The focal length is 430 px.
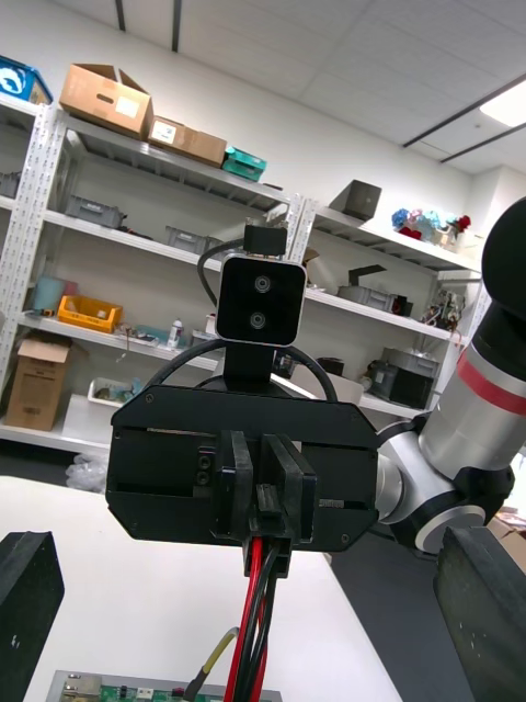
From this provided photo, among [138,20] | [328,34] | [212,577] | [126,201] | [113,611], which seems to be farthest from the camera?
[126,201]

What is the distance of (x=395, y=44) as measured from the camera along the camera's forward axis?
79.54 inches

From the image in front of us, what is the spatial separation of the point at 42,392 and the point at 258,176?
71.01 inches

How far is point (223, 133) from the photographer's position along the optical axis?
2.756m

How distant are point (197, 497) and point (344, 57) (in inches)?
103.00

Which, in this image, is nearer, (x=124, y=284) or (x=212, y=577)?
(x=212, y=577)

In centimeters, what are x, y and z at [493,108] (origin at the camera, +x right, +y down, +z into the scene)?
(126.2, -130.1, 229.0)

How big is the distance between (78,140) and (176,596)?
262.8 cm

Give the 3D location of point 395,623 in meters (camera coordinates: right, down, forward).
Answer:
(0.624, 1.263, 1.957)

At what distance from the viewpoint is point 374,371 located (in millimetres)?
3296

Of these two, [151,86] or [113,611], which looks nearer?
[113,611]

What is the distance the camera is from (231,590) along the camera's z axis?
0.744m

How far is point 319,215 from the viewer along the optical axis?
2.737m

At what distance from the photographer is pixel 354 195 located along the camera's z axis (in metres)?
2.562

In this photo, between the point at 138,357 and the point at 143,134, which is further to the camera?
the point at 138,357

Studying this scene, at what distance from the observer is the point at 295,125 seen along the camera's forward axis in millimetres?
2839

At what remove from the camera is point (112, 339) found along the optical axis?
2581mm

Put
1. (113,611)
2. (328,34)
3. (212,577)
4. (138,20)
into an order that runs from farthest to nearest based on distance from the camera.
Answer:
(138,20) → (328,34) → (212,577) → (113,611)

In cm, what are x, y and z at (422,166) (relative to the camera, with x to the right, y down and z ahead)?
(117.3, -132.0, 307.4)

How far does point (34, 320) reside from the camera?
8.195ft

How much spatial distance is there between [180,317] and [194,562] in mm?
2419

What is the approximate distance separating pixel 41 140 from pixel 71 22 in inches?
32.84

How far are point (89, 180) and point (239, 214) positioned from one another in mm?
1009
